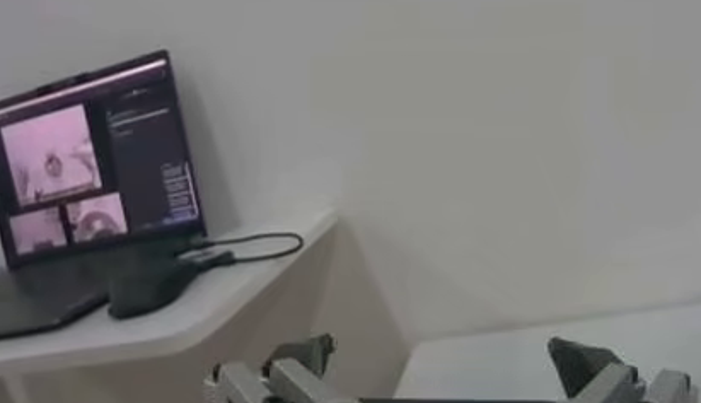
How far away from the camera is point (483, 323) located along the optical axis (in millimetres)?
739

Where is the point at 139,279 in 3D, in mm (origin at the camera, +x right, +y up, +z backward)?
(-198, -74, -560)

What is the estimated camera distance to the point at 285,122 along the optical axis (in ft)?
2.533

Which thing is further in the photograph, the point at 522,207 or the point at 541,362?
the point at 522,207

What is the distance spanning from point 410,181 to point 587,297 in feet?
0.893

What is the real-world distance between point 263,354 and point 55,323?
1.188 feet

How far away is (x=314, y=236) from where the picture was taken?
27.16 inches

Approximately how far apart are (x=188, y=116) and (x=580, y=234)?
555 mm

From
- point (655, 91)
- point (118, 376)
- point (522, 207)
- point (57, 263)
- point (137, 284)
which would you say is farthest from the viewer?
point (118, 376)

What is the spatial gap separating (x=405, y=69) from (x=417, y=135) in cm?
8.4

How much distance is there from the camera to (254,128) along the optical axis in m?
0.789

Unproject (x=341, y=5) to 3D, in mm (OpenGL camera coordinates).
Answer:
(-8, 243, -709)

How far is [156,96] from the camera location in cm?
79.5

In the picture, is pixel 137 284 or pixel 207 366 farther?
pixel 207 366

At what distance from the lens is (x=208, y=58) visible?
788 millimetres

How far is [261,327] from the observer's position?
85.9cm

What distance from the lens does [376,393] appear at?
0.820m

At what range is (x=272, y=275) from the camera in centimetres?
57.7

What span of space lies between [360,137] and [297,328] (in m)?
0.301

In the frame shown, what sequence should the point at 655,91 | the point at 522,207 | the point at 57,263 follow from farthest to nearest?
1. the point at 57,263
2. the point at 522,207
3. the point at 655,91

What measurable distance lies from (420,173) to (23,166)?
596mm

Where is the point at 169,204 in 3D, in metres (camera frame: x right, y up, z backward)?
(-0.244, -0.004, -0.807)

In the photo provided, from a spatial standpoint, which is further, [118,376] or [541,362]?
[118,376]
